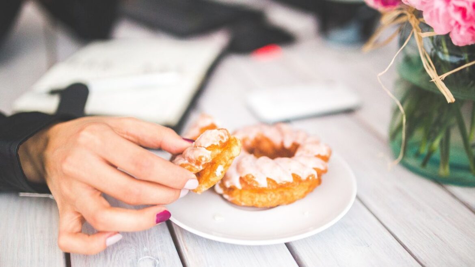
more remote of the white notebook at <131, 78> and pixel <127, 159> = white notebook at <131, 78>
the raffia bow at <425, 59>–the white notebook at <131, 78> distance (centimetres) = 34.3
closest between pixel <230, 189> and pixel <154, 63> = pixel <230, 189>
the white ceramic plate z distance from camera (centimetres) = 45.3
spatial distance the white ceramic plate at <273, 219> to pixel <397, 216> (centimetres) = 11.8
distance camera to the raffia bow (centimetres) = 47.3
